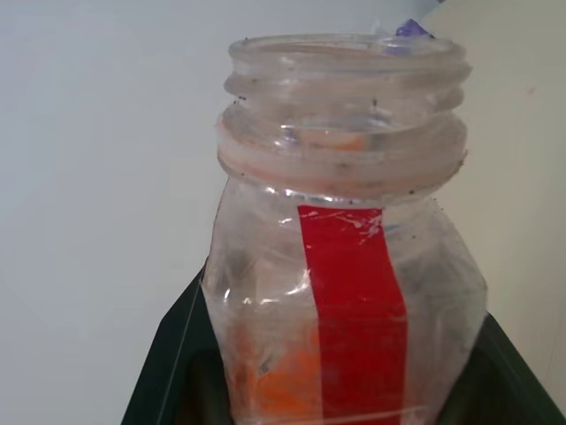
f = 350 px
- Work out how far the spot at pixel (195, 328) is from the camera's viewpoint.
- 0.066 m
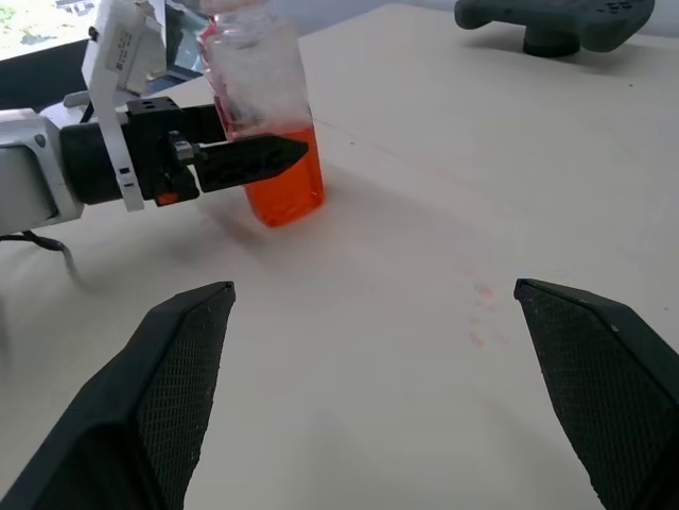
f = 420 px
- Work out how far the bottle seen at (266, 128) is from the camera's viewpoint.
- 0.272 m
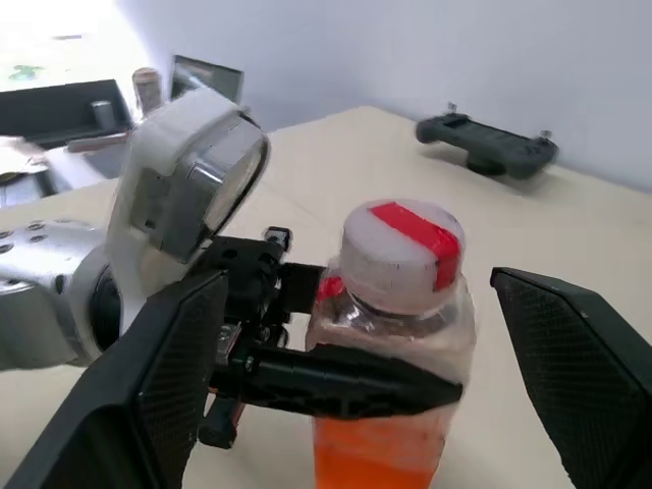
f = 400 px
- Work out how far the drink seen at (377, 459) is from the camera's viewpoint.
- 0.156 m
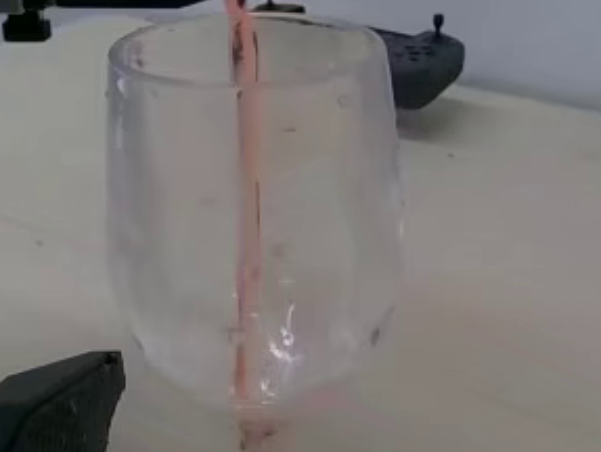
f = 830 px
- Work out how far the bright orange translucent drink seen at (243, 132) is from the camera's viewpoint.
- 0.175 m
